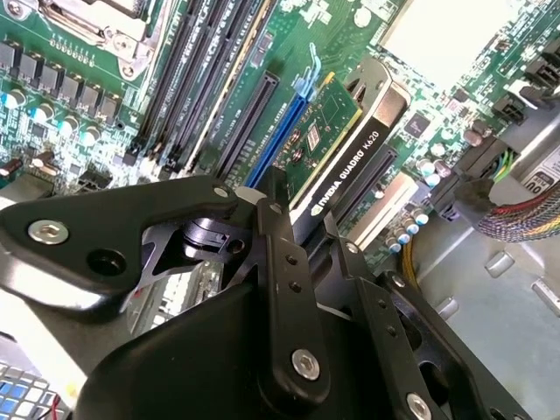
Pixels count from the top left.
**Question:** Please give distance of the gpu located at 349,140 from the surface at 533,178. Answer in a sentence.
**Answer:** The 3D distance between the gpu located at 349,140 and the surface at 533,178 comes to 12.7 cm.

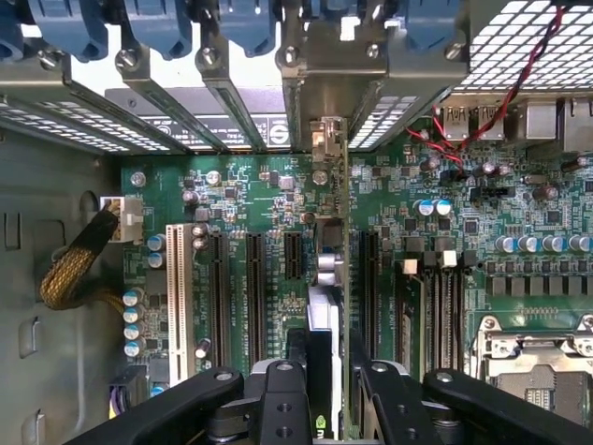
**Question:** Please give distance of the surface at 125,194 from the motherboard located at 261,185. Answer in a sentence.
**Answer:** The 3D distance between the surface at 125,194 and the motherboard located at 261,185 comes to 7.5 cm.

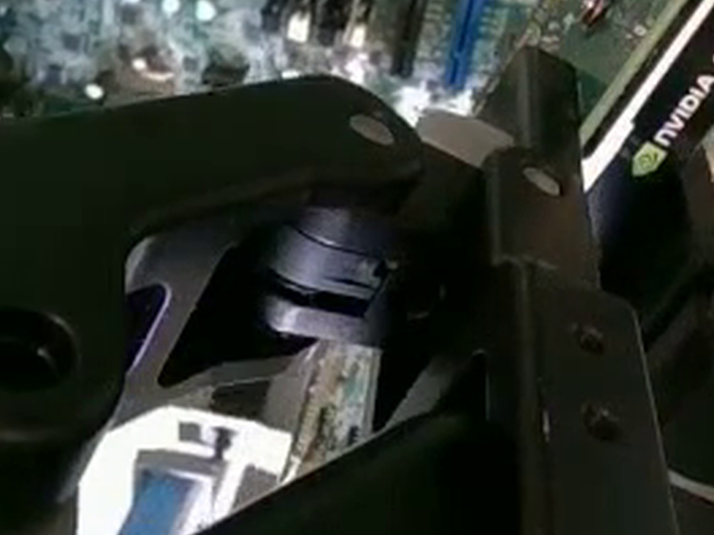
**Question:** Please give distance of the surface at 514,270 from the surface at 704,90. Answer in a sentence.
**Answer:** The 3D distance between the surface at 514,270 and the surface at 704,90 comes to 4.3 cm.

